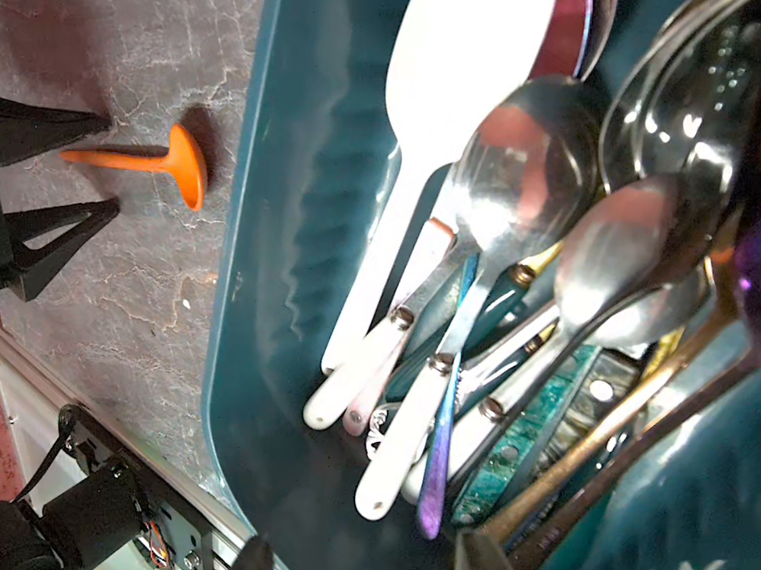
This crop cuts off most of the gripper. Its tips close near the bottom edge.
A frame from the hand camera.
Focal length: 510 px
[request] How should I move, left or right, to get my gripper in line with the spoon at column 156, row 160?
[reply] left
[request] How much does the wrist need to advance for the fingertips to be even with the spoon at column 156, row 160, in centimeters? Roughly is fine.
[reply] roughly 22 cm
